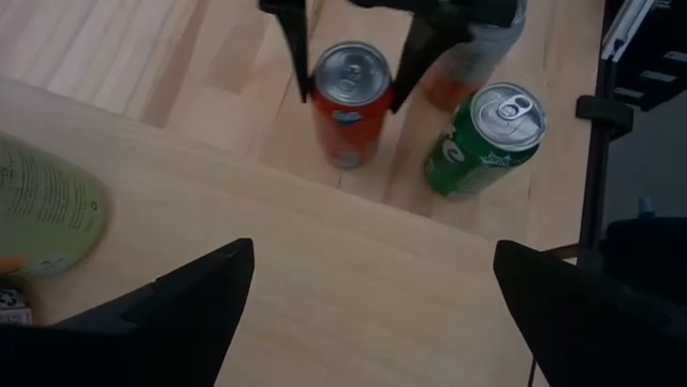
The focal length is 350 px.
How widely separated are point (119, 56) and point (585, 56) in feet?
1.733

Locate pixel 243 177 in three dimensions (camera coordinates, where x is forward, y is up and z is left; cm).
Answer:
(20.4, 1.1, 6.0)

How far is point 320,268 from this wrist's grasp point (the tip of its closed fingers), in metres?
0.088

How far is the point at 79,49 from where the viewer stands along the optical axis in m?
0.384

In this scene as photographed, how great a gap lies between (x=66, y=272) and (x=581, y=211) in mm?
425

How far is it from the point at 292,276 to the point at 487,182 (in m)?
0.185

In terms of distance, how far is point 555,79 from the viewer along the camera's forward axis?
38.8cm

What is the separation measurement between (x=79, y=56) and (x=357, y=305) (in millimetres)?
419

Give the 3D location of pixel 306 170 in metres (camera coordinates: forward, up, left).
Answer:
(0.355, 0.026, 0.040)

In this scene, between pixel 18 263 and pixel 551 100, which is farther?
pixel 551 100

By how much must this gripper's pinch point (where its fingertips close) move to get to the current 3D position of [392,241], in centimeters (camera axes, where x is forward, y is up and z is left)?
(8.6, -0.6, -1.6)

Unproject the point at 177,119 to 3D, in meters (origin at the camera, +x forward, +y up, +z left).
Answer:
(0.366, 0.081, 0.178)

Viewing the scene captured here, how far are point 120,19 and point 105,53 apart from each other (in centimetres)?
4.5

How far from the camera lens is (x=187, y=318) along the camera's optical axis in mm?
70

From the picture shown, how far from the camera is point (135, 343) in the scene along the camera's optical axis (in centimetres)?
5.6

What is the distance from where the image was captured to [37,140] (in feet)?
0.679

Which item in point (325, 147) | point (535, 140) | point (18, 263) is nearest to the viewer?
point (18, 263)

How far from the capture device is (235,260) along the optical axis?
0.091 m

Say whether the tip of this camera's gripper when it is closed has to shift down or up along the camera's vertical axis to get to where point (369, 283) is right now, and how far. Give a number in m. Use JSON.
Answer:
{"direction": "down", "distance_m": 0.028}

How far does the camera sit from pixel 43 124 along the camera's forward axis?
0.210 meters

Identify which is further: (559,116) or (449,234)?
(559,116)

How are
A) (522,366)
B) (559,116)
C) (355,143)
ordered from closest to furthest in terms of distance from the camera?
(522,366)
(355,143)
(559,116)

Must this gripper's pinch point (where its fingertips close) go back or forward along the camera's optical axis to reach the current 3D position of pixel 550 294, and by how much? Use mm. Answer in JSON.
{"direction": "back", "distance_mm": 27}

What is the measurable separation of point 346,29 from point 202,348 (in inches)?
15.53

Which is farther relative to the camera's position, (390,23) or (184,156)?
(390,23)

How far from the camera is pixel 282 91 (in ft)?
1.236

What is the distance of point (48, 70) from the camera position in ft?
1.237
